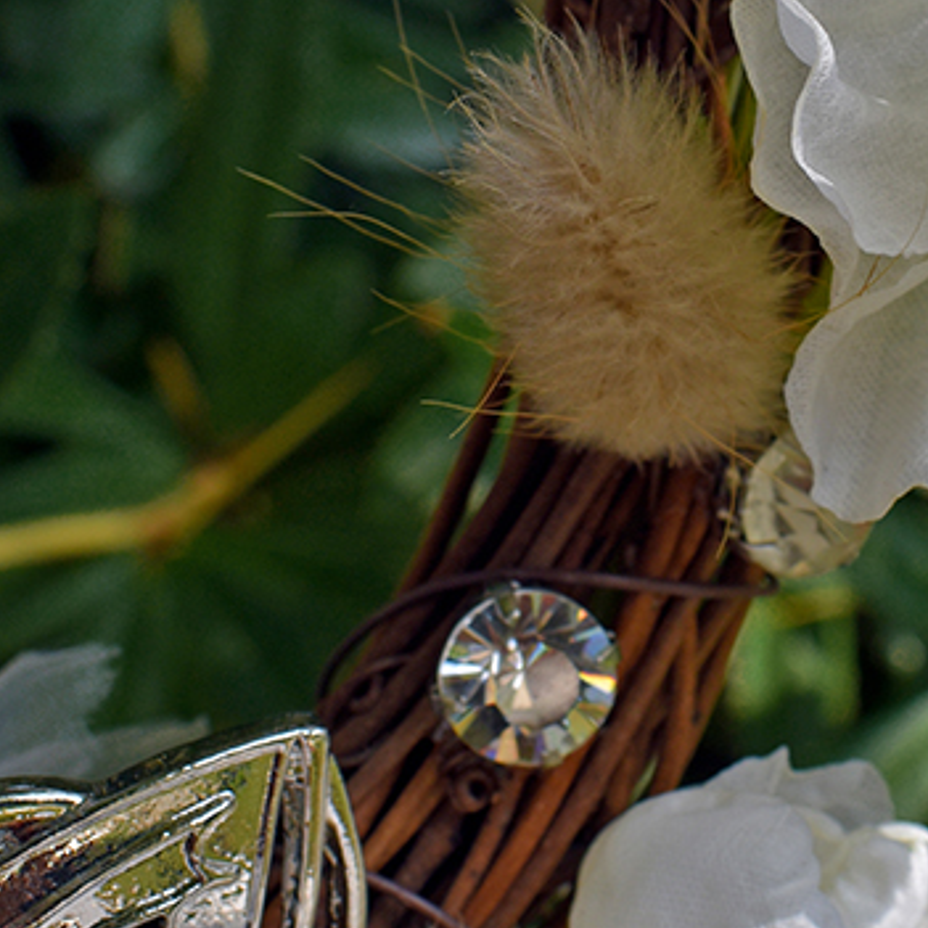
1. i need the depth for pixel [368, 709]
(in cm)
17.7 centimetres
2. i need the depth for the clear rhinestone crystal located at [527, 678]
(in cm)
16.7 centimetres
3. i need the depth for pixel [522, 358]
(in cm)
16.2 centimetres
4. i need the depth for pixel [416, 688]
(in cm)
17.5 centimetres
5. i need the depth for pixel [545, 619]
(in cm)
16.8 centimetres
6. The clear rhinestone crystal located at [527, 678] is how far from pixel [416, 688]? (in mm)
13 millimetres
